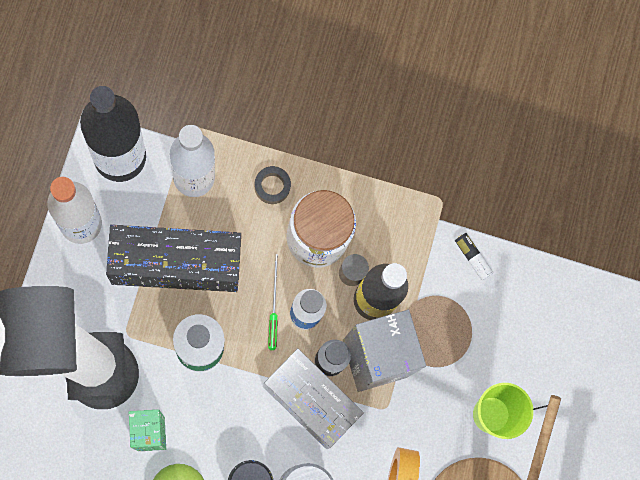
The vector from the bottle at column 307, row 309 to the box at column 312, row 399 has a length of 13 cm.
In camera coordinates, the box at column 312, row 399 has a depth of 185 cm.
The bottle at column 307, row 309 sits 180 cm from the camera.
The surface at column 302, row 393 lies at roughly 185 cm from the camera.
The camera sees the surface at column 141, row 169 at a depth of 195 cm.
The surface at column 585, row 203 and the surface at column 451, row 319 differ in depth, and the closer of them is the surface at column 451, row 319.
